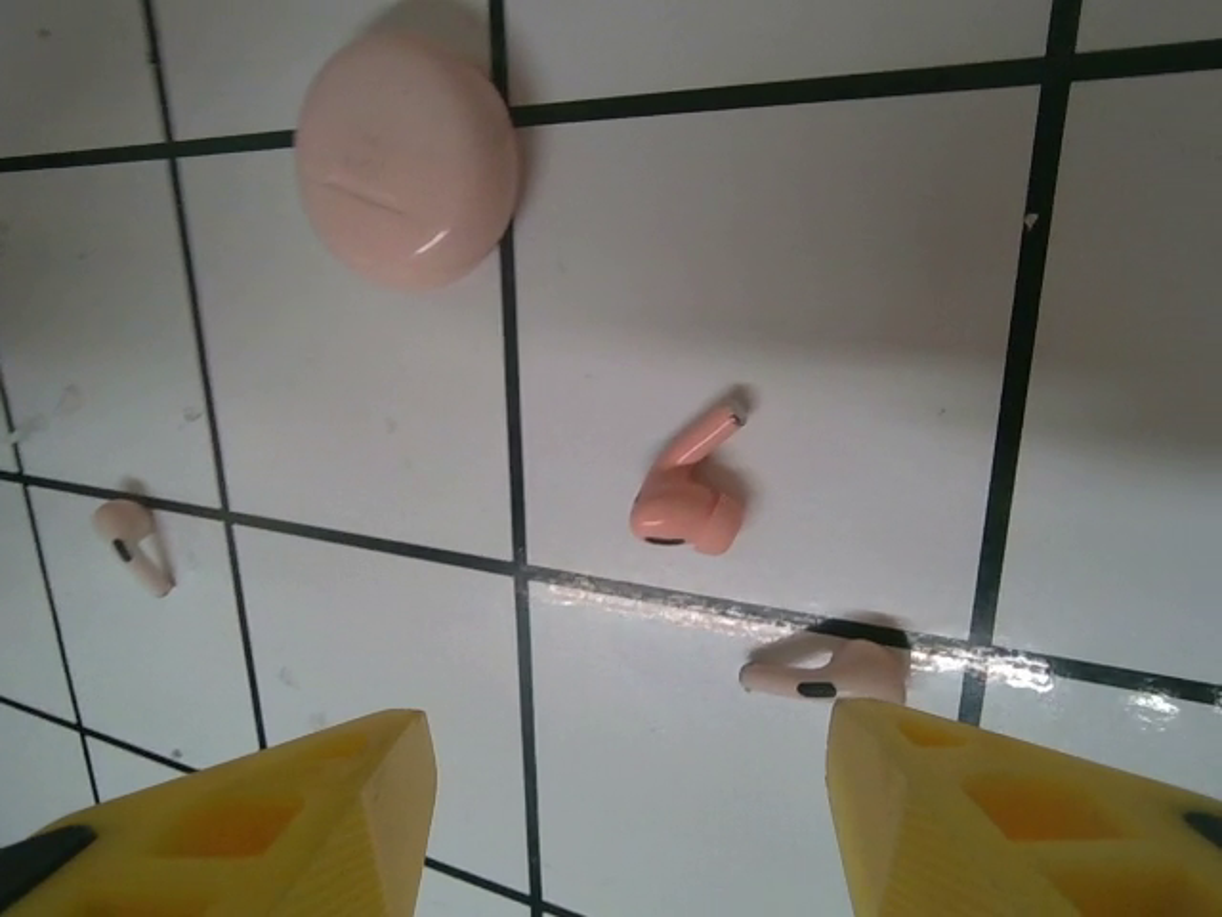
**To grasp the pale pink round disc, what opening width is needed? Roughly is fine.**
5 centimeters

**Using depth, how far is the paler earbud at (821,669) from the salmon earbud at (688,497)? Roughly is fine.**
4 centimeters

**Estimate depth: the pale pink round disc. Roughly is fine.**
14 centimeters

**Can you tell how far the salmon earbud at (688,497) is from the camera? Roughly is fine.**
15 centimeters

